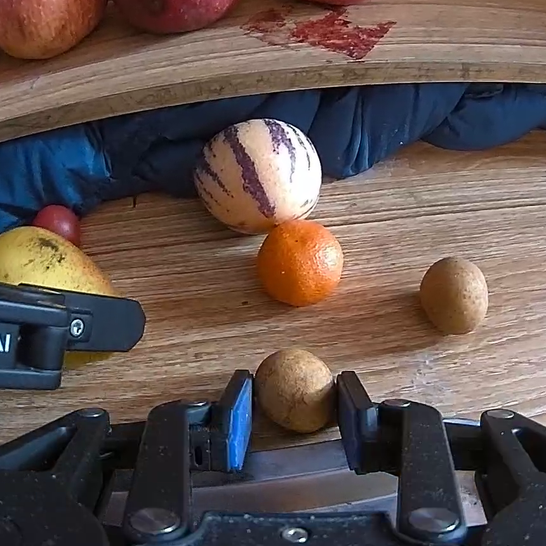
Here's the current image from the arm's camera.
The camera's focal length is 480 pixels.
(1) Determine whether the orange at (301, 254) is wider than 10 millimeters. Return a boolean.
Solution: true
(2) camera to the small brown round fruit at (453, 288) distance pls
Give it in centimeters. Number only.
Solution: 16.6
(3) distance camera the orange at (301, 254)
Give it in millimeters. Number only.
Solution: 174
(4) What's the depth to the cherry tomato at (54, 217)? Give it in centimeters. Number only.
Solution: 20.0
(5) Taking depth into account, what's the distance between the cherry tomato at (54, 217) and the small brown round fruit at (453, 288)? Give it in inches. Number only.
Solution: 6.9
